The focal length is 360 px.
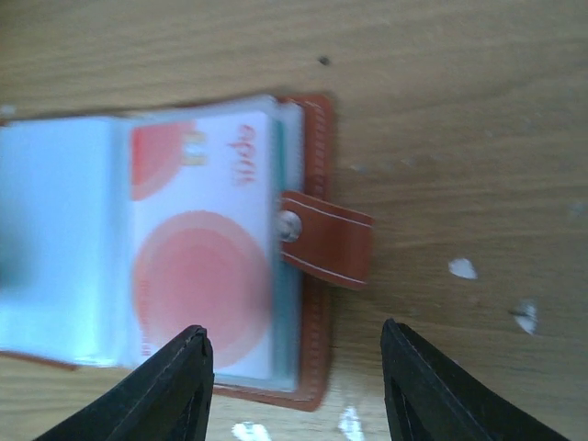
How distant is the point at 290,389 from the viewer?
4.59 inches

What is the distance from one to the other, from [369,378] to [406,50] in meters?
0.106

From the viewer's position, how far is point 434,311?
11.0 cm

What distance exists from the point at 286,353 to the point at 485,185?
0.263ft

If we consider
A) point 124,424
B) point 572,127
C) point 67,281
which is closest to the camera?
point 124,424

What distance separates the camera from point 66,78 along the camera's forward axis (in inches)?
6.17

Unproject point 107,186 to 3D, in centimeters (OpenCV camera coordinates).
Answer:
(-7.2, -1.3, 13.6)

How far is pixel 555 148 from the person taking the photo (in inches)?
4.04

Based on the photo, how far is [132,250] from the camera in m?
0.131

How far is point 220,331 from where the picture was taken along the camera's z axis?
11.9 cm

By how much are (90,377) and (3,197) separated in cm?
8.4

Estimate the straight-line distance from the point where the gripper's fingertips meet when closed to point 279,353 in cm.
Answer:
2.1

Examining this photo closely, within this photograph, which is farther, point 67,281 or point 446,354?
point 67,281

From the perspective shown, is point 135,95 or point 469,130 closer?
point 469,130

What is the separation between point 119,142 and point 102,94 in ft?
0.104

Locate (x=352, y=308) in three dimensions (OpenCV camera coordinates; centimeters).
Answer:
(1.9, 2.8, 11.8)

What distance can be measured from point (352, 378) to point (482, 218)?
0.214 feet

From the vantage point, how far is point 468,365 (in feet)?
0.351

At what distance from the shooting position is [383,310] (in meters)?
0.115

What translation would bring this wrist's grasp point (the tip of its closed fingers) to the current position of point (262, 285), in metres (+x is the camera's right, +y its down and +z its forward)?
(-0.011, -0.013, 0.019)

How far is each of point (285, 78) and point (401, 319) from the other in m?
0.091

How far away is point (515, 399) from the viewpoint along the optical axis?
103 mm

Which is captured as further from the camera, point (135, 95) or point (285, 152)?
point (135, 95)

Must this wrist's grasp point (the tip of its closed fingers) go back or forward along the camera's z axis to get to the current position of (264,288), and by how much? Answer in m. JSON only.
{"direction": "forward", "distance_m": 0.019}

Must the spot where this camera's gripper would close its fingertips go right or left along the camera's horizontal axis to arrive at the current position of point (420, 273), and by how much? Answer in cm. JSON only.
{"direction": "right", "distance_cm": 3.8}

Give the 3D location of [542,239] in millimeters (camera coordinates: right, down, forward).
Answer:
(71, 5, 103)

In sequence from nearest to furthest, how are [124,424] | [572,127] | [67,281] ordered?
[124,424]
[572,127]
[67,281]
